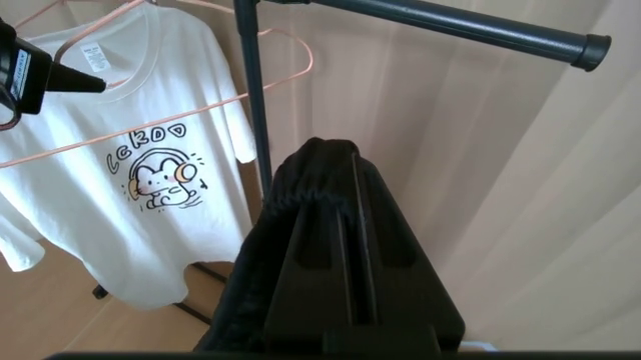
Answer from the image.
**Question:** The spot at column 169, row 254 is it farther from camera than the spot at column 99, row 253? Write 1 for yes and 0 for no.
**Answer:** 1

**Question:** The spot at column 395, row 126 is it farther from camera than the spot at column 144, row 325? Write 1 for yes and 0 for no.
**Answer:** 0

**Question:** From the camera, how far is the spot at column 158, row 127?
**Answer:** 63.1 cm

**Question:** i need the depth for the spot at column 388, row 128
**Answer:** 66.0 cm

**Question:** What's the distance between the spot at column 99, row 253 and the spot at column 158, row 127?
**Answer:** 27.6 cm

